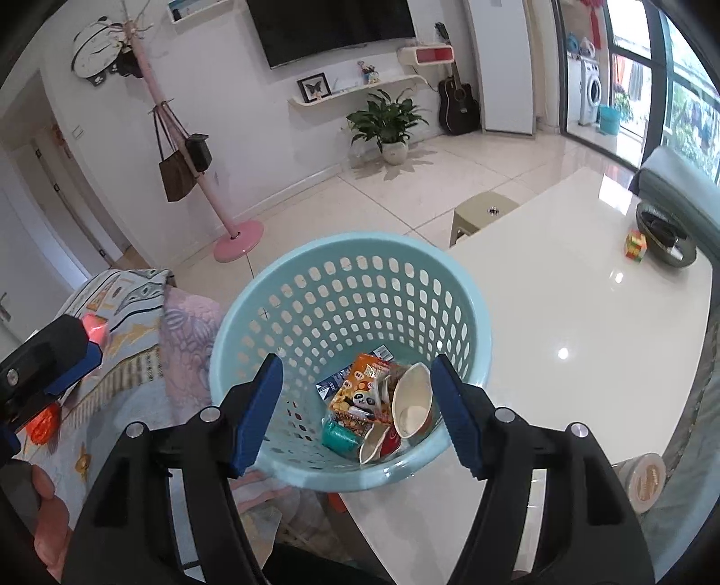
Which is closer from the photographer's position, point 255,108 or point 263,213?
point 255,108

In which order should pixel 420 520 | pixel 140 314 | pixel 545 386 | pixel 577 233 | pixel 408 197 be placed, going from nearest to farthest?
pixel 140 314, pixel 420 520, pixel 545 386, pixel 577 233, pixel 408 197

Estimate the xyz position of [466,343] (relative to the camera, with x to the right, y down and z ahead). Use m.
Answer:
(0.097, 0.045, 0.235)

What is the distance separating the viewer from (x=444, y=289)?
27.1 centimetres

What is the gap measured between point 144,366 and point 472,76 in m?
2.65

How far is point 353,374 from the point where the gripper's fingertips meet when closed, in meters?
0.27

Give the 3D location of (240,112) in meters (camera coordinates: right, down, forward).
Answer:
(-0.702, -1.071, 1.282)

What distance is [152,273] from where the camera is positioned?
262 mm

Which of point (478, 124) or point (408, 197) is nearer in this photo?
point (408, 197)

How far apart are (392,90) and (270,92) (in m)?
0.86

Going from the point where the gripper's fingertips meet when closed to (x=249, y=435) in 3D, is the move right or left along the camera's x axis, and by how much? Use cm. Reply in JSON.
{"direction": "left", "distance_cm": 3.5}

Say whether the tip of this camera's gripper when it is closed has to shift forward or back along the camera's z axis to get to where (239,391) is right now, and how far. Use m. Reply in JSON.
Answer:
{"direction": "back", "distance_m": 0.044}

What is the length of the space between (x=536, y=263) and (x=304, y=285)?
483mm

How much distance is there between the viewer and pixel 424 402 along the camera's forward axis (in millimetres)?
325

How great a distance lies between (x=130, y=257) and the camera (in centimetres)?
217.3

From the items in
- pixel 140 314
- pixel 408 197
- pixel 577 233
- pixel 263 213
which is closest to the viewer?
pixel 140 314

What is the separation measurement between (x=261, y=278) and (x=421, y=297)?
0.19 metres

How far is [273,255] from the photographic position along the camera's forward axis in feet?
4.66

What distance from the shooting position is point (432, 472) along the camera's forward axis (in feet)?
1.02

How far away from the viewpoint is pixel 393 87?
5.161 feet

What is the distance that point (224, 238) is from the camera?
162.7 centimetres

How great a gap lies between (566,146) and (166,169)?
285.2 cm

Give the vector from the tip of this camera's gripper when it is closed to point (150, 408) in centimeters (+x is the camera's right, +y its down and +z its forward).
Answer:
(-14.8, 4.5, 1.2)

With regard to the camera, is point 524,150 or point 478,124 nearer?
point 524,150

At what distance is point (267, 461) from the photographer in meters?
0.17

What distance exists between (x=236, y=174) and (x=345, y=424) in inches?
66.15

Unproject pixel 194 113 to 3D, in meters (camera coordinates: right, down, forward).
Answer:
(-0.949, -1.036, 1.131)
